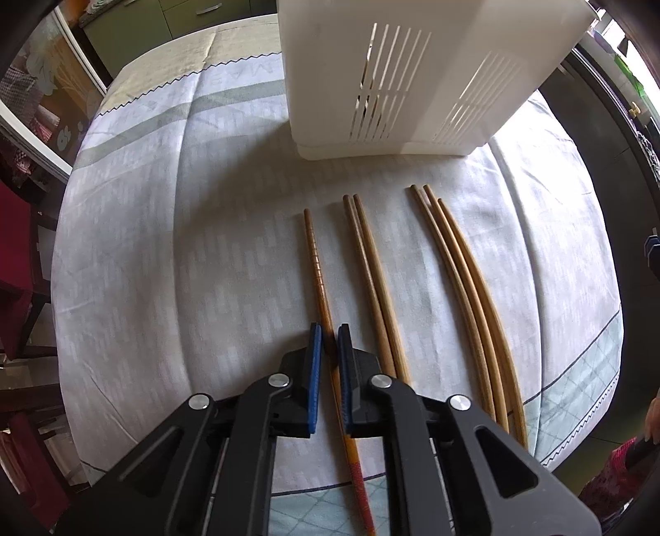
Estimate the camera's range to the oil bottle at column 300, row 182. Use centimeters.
no oil bottle in view
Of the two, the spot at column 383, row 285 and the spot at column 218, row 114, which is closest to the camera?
the spot at column 383, row 285
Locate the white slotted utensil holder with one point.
column 412, row 74
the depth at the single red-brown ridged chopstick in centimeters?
about 13.3 cm
